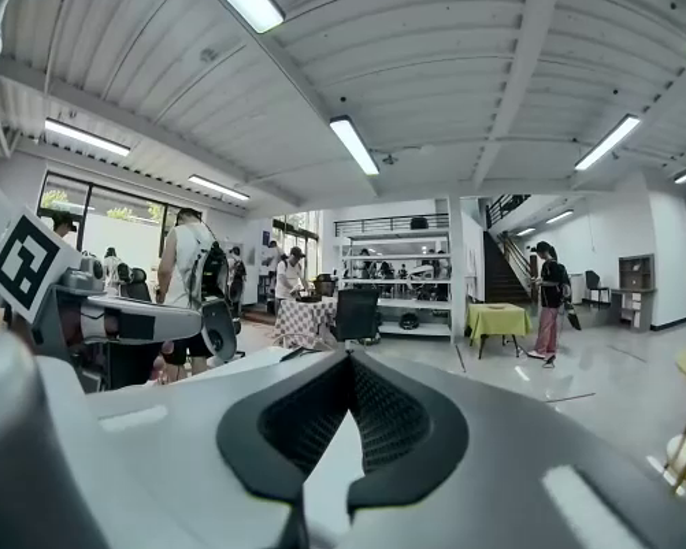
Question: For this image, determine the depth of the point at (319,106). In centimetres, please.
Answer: It's roughly 163.4 cm from the lens.

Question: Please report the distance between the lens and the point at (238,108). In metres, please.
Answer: Estimated at 1.711 m.

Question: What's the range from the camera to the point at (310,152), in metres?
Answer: Maybe 2.676 m.

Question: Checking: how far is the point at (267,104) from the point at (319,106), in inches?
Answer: Looks like 23.4 in.

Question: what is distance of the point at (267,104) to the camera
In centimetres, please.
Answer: The point at (267,104) sits about 170.5 cm away.

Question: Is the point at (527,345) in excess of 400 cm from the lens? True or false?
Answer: False

